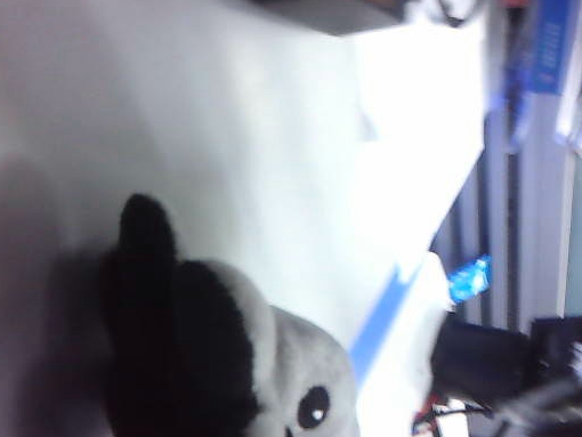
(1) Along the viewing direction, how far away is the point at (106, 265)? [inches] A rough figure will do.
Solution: 5 in.
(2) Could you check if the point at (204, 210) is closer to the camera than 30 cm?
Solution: Yes.
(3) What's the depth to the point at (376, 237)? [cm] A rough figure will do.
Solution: 29 cm.
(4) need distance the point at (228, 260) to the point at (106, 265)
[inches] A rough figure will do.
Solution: 2 in.
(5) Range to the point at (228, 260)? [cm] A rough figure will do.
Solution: 18 cm.
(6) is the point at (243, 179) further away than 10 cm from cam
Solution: Yes.
